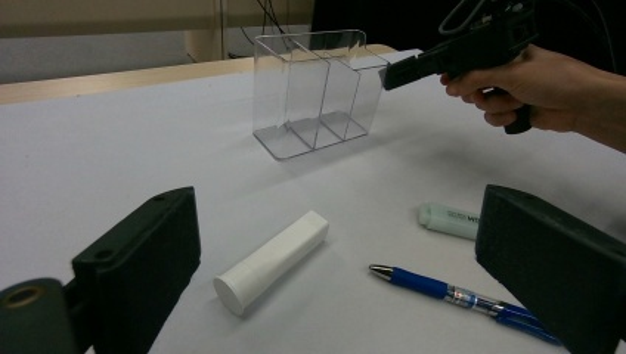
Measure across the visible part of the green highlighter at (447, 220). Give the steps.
Physical size ≈ 2.4 cm
Opposite edges: (444, 234), (451, 206)
Apparent size = √((451 - 444)² + (234 - 206)²) = 29 px
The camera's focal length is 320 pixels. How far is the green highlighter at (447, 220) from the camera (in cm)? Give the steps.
Depth = focal length × physical size / apparent size = 320 × 2.4 / 29 = 26.5 cm
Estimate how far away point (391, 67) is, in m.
0.33
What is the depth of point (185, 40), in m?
2.13
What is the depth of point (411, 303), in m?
0.22
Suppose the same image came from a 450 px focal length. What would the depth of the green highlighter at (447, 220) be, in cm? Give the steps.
Depth = focal length × physical size / apparent size = 450 × 2.4 / 29 = 37.2 cm
